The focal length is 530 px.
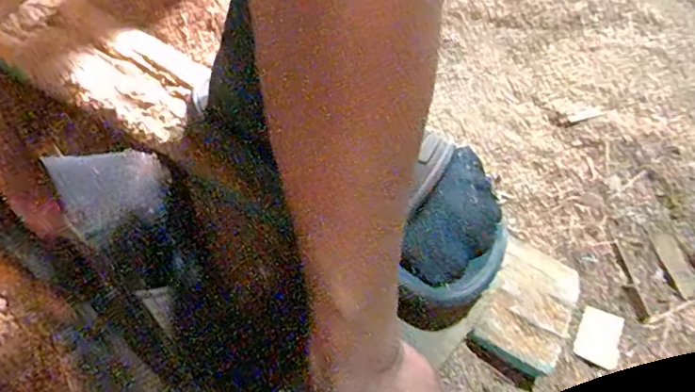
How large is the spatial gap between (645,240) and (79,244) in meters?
0.453

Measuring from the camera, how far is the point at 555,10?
0.534 metres

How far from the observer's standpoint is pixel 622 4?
1.731 ft

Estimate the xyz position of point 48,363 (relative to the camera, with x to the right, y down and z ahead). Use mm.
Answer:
(-233, 130, 410)

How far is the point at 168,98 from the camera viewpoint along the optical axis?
439 mm

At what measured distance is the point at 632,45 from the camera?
510 millimetres

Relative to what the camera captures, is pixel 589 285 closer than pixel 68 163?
No

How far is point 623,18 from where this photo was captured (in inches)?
20.62

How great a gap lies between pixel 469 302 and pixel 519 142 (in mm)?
209

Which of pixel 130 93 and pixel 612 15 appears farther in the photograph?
pixel 612 15

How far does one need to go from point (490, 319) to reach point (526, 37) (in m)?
0.304

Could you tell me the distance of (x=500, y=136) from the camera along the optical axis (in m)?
0.483

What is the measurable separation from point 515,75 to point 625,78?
0.328ft

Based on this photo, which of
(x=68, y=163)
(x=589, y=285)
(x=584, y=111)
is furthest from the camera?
(x=584, y=111)

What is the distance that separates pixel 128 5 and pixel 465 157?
1.189 ft

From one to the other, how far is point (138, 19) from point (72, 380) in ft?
1.069

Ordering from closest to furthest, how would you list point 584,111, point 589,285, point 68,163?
point 68,163 < point 589,285 < point 584,111

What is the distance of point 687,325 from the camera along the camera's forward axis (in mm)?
417

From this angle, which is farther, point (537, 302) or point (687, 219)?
point (687, 219)

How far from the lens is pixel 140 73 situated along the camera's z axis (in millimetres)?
449

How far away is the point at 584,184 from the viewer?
449mm

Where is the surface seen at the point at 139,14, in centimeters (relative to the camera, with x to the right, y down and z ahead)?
(-19.9, -17.4, 50.4)

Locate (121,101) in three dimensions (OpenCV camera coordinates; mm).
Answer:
(-185, -77, 429)
